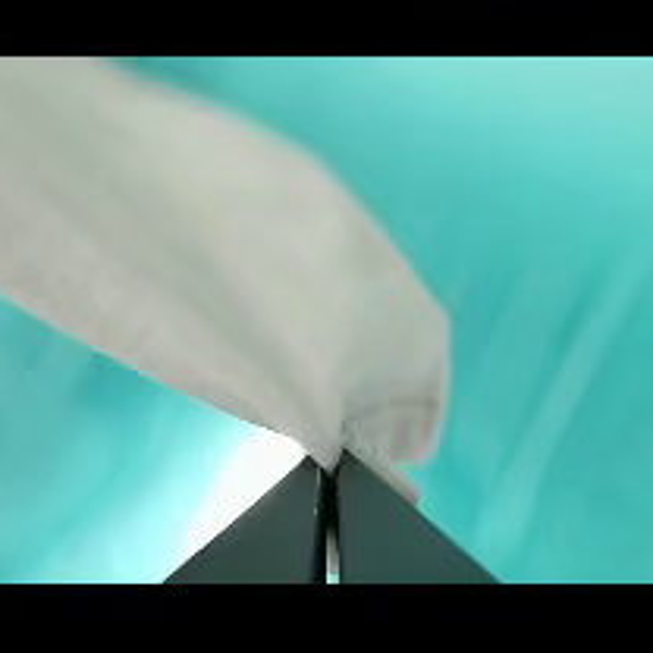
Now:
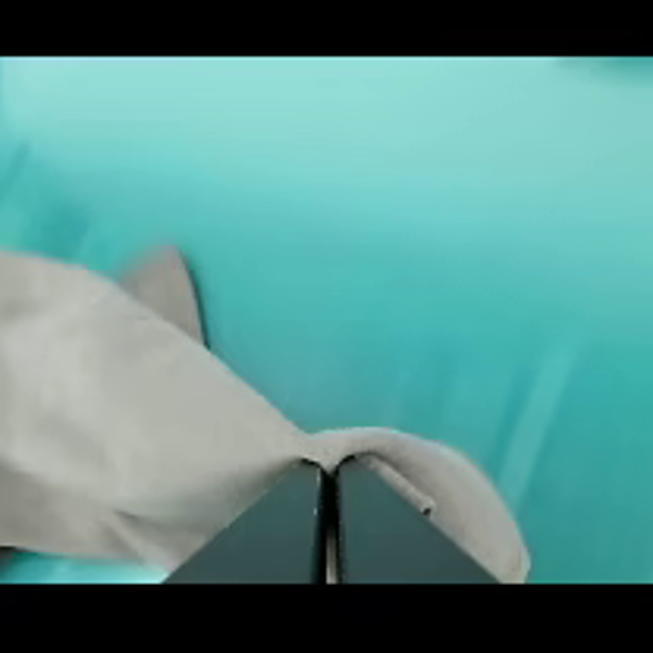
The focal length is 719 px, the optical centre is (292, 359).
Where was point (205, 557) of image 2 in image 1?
on the gripper
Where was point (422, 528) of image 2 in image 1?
on the gripper
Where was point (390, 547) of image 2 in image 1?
on the gripper
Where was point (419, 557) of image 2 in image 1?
on the gripper
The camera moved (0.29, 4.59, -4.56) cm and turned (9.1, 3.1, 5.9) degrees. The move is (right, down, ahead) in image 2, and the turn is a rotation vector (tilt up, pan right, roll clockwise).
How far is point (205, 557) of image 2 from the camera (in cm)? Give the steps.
In image 1: it moves with the camera, so can't triangulate
Estimated depth ≈ 11.3 cm
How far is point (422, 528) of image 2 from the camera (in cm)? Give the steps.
In image 1: it moves with the camera, so can't triangulate
Estimated depth ≈ 12.2 cm
